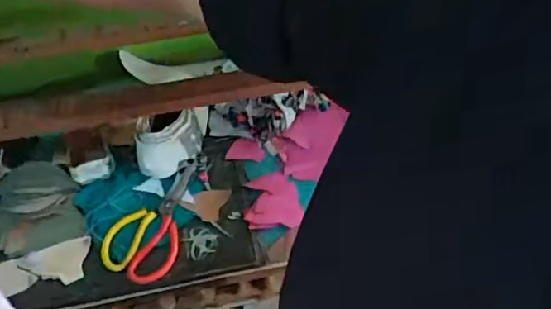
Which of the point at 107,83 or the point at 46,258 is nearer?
the point at 46,258

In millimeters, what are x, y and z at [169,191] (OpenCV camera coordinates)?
(-171, 59, 897)

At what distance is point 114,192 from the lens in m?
0.89

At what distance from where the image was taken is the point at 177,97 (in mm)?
705

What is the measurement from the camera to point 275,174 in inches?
37.18

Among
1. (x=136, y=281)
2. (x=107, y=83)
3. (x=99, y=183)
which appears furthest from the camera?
(x=107, y=83)

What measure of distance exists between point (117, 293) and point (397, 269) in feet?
1.64

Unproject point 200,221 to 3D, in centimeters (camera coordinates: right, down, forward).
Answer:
(-11.7, 10.4, 87.5)

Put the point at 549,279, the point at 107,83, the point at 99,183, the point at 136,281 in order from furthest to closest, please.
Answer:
the point at 107,83
the point at 99,183
the point at 136,281
the point at 549,279

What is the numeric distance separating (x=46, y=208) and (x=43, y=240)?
0.155ft

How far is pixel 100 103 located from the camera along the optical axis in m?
0.69

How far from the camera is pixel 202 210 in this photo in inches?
34.84

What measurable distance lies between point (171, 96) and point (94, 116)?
9.8 centimetres

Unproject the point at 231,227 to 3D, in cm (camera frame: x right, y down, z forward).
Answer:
(-6.9, 11.4, 87.3)

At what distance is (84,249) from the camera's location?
0.84 m

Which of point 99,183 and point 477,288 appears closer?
point 477,288

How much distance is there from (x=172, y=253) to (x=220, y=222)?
0.09 m

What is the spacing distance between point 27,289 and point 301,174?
454mm

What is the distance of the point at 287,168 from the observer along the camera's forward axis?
954 mm

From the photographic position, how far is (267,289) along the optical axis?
3.328 ft

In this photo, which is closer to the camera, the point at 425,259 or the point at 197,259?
the point at 425,259

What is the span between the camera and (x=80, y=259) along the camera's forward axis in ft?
2.73

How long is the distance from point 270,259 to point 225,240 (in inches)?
2.99
